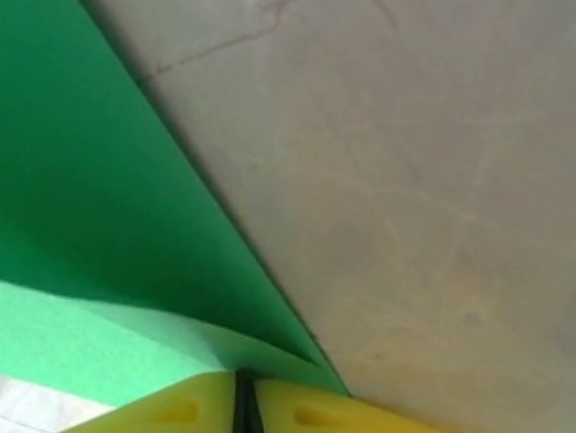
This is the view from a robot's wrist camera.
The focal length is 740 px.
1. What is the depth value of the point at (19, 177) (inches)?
2.6 inches
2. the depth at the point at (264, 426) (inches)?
3.0 inches
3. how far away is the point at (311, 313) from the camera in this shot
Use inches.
3.0 inches
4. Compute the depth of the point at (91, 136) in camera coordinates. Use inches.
2.5 inches
